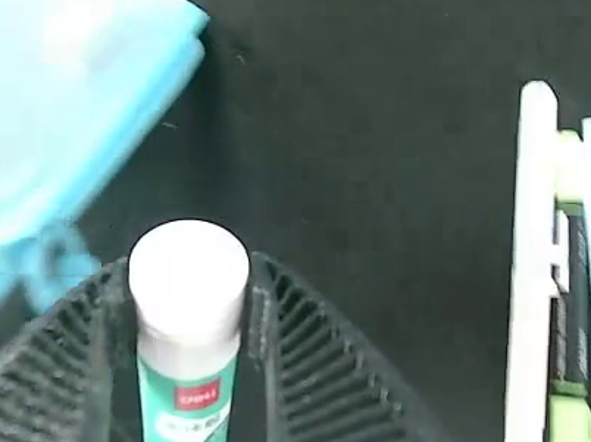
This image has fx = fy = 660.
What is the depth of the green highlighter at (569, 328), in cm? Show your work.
Physical span ≈ 1.3 cm
Endpoints: (553, 328), (590, 328)
Span in the image = 590 - 553 = 37 px
Distance from the camera = focal length * physical span / span in the image = 660 * 1.3 / 37 = 23.2 cm
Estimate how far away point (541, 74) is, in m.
0.273
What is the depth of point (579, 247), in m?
0.255
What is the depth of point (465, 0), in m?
0.280
